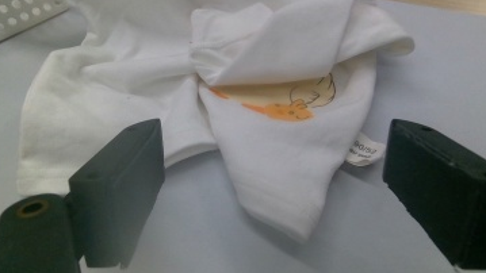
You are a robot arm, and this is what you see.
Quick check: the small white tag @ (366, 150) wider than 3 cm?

No

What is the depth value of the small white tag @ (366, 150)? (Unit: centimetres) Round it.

17 cm

